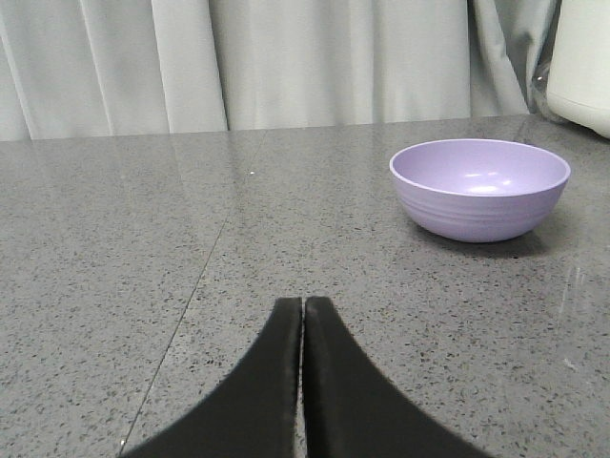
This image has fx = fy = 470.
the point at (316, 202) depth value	18.3 inches
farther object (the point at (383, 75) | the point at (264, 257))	the point at (383, 75)
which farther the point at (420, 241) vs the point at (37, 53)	the point at (37, 53)
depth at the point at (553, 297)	12.3 inches
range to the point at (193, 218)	17.6 inches
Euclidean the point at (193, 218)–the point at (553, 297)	12.0 inches
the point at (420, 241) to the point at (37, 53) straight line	26.4 inches
